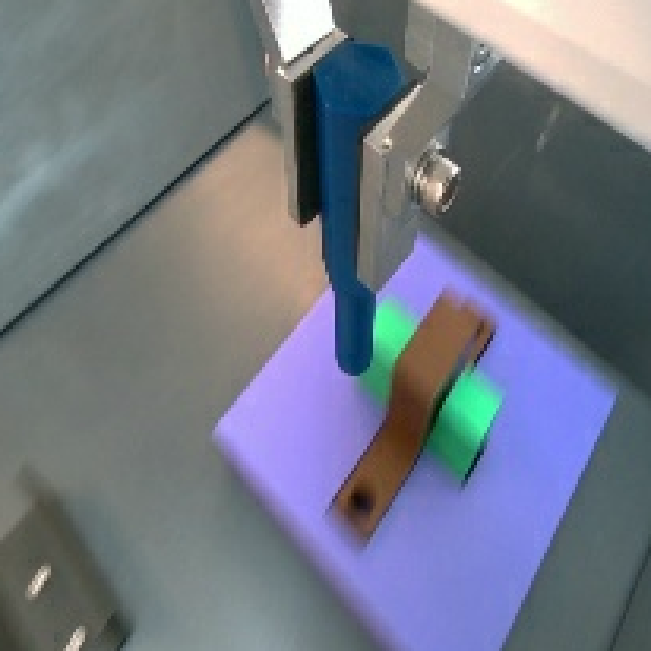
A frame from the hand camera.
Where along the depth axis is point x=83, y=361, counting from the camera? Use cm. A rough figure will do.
47 centimetres.

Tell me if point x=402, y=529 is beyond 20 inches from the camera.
Nope.

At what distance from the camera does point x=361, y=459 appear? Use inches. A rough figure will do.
14 inches.

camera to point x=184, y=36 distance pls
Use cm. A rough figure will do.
57 centimetres.

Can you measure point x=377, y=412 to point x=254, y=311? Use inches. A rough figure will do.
7 inches.

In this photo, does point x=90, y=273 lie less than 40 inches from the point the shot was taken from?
Yep.

